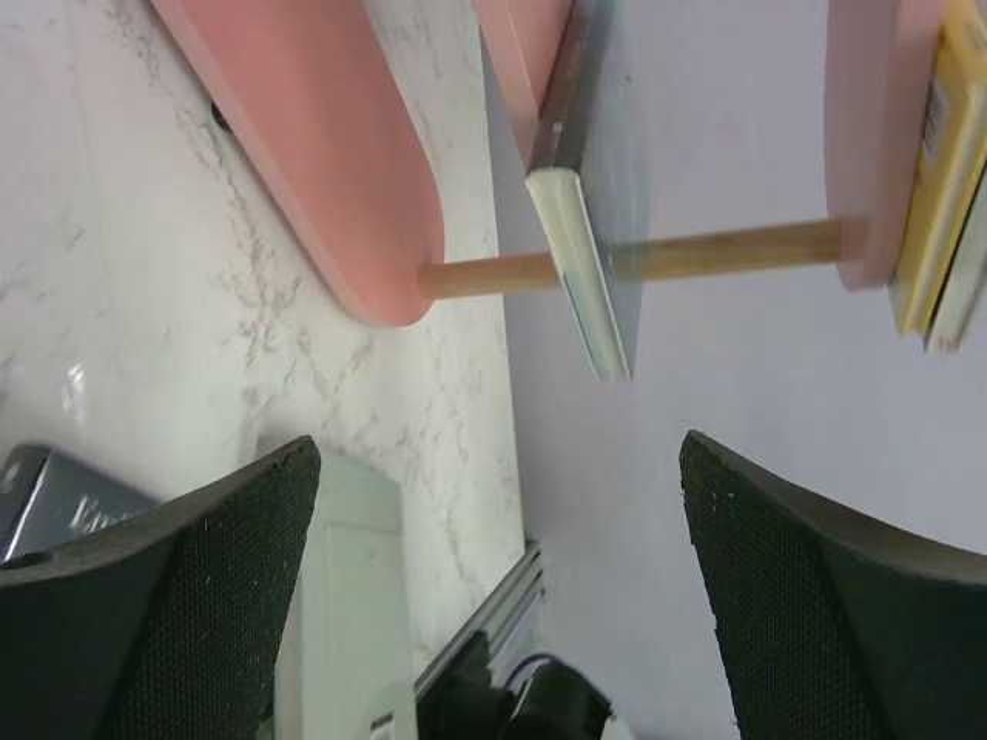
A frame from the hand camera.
Hey, is the yellow book at (x=953, y=134) within 5.4 inches of your fingertips right now? (yes/no) no
